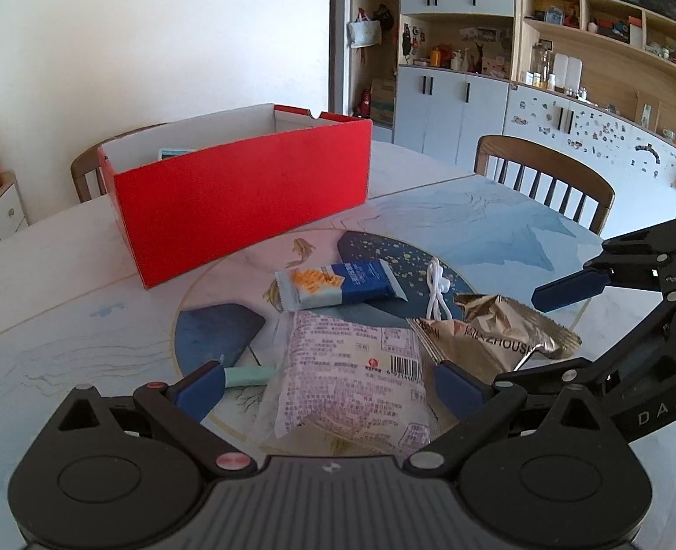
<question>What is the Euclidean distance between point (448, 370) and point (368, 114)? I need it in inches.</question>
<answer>about 120.1 in</answer>
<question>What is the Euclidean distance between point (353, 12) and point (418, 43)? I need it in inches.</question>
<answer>about 29.7 in</answer>
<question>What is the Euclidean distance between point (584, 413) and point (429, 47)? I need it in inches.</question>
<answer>about 119.0 in</answer>
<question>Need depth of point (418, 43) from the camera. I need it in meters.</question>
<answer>about 2.211 m</answer>
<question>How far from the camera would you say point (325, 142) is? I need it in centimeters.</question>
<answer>about 31.8 cm</answer>
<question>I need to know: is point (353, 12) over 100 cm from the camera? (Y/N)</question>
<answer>Y</answer>
